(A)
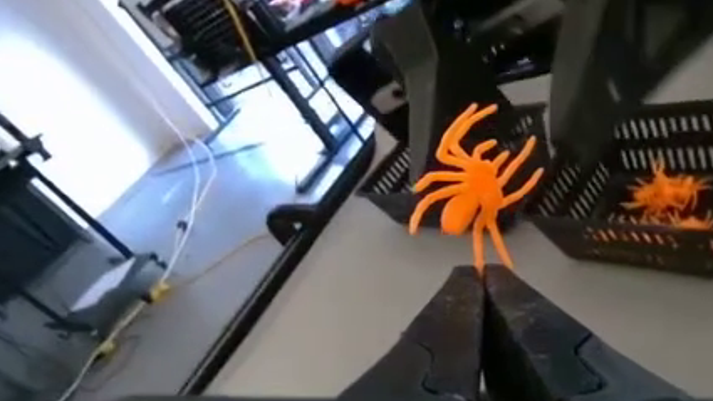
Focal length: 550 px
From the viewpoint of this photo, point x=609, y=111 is 12 cm away.
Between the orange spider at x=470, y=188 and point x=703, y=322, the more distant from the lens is point x=703, y=322.
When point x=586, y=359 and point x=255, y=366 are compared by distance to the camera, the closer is point x=586, y=359.
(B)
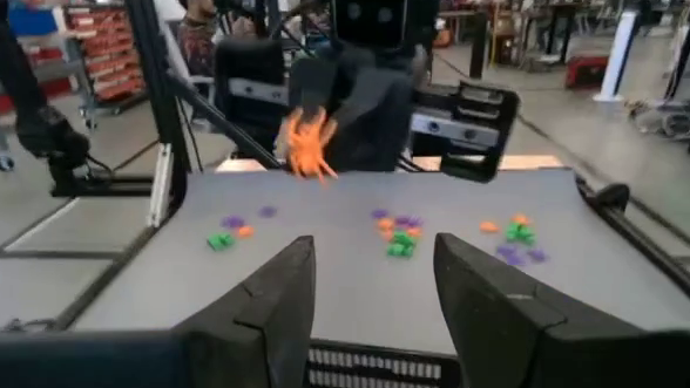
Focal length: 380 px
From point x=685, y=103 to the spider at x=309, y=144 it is 446 cm.
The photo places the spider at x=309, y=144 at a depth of 17 cm.
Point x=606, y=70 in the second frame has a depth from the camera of 428 cm.
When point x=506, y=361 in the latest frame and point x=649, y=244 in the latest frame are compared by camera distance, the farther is point x=649, y=244 in the latest frame.
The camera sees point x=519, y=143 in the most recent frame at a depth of 333 cm.
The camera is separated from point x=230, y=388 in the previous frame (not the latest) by 48 cm.
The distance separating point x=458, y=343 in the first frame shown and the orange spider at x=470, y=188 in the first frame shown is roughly 7 cm.
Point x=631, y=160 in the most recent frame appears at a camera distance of 296 cm.
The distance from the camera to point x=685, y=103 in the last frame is 337 cm.
